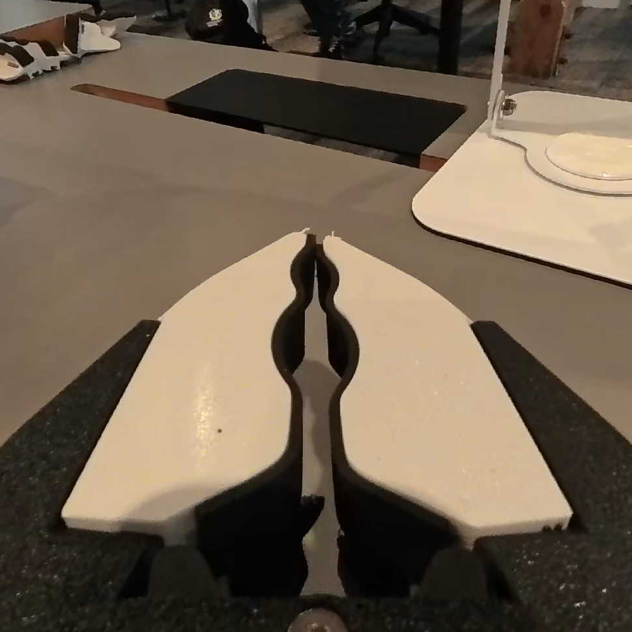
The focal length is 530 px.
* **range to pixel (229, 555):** 7.2 centimeters
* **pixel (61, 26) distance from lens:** 63.6 centimeters
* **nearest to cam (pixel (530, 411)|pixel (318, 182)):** pixel (530, 411)
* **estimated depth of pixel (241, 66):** 53.2 centimeters
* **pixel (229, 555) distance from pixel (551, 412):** 4.9 centimeters
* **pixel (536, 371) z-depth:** 8.5 centimeters
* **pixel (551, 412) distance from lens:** 7.8 centimeters
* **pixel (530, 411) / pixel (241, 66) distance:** 54.3 centimeters
